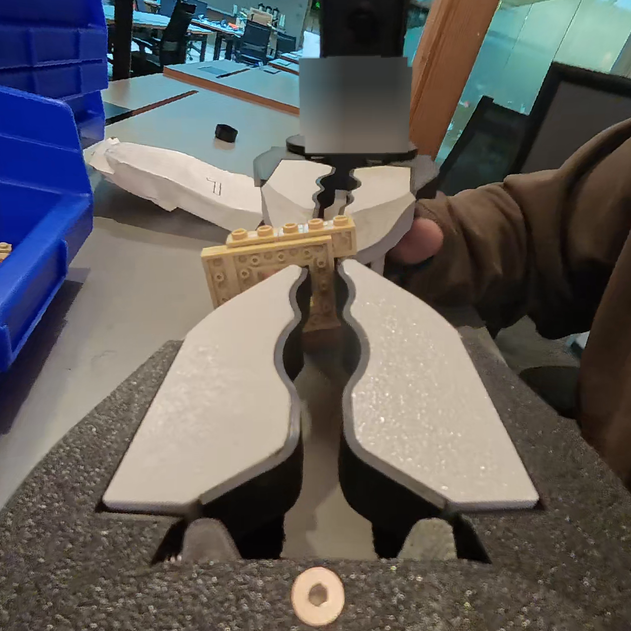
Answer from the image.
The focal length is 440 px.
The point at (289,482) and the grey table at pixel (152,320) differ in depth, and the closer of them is the point at (289,482).
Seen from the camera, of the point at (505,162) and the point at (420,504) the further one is the point at (505,162).
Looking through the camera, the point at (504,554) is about 6 centimeters away.
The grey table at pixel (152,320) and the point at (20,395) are 8 centimeters apart.
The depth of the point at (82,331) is 25 centimeters.
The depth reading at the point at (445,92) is 151 centimeters.
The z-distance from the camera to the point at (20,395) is 20 centimeters.
